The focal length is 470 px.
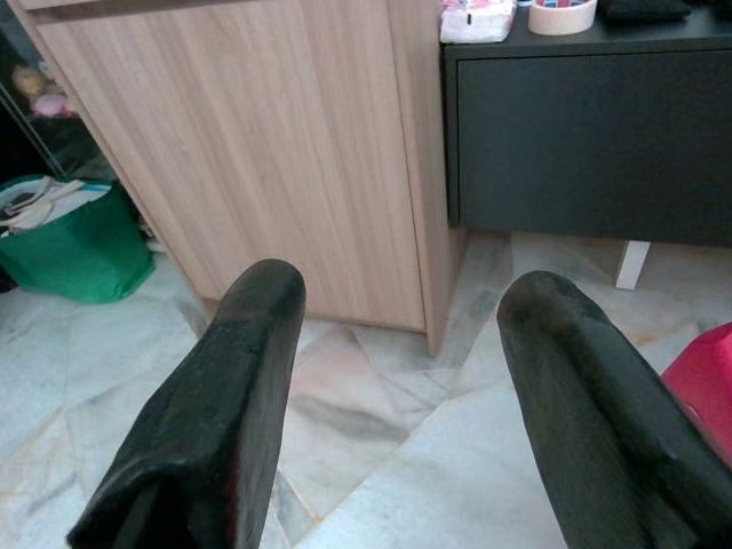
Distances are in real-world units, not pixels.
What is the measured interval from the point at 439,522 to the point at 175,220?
71.9 cm

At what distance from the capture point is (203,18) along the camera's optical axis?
0.586 metres

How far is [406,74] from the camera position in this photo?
1.860ft

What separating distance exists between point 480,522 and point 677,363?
42.1 centimetres

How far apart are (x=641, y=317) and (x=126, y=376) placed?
1.131 m

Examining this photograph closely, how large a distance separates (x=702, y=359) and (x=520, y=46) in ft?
1.535

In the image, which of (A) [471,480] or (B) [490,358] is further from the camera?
(B) [490,358]

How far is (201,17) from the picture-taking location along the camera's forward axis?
23.01 inches

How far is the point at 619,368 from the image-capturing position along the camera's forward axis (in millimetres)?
67

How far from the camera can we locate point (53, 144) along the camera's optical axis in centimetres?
122.4

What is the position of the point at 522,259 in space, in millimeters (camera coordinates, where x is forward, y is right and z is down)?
(1136, 375, -30)

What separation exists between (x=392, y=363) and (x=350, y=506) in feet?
0.966

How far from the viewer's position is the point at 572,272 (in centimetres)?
107.7

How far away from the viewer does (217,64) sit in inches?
24.65

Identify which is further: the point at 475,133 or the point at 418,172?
the point at 475,133

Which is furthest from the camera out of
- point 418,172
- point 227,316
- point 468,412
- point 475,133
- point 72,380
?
point 72,380

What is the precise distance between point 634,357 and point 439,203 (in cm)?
76.1

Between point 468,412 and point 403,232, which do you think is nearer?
point 403,232

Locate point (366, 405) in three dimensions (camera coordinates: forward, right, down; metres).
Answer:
(0.909, -0.006, 0.264)

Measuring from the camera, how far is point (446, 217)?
0.881 metres

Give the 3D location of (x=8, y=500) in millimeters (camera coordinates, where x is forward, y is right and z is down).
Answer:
(873, -685, 436)

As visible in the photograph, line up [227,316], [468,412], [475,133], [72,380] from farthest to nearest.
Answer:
[72,380]
[468,412]
[475,133]
[227,316]

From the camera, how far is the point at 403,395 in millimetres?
912
